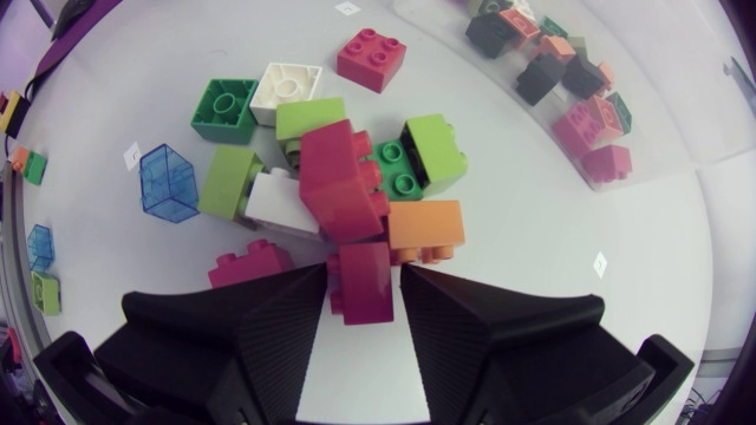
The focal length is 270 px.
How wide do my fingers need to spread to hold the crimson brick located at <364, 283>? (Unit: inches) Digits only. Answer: 0.7
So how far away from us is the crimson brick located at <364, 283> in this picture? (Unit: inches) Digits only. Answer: 3.7
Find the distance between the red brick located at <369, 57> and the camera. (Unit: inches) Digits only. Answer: 5.5
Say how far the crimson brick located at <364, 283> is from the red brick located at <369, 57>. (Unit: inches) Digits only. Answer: 4.8
